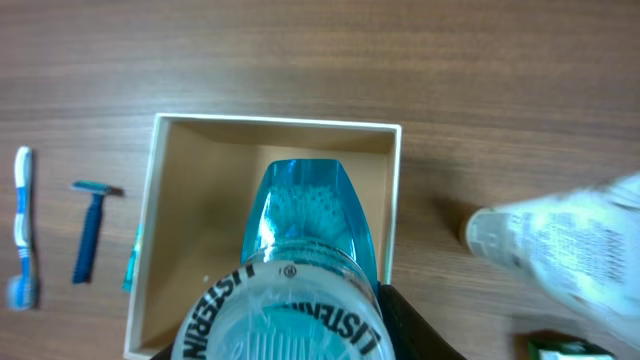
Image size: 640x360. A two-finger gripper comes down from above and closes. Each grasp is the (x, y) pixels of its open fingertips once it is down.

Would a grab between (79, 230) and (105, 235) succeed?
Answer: Yes

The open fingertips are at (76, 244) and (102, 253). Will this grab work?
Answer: Yes

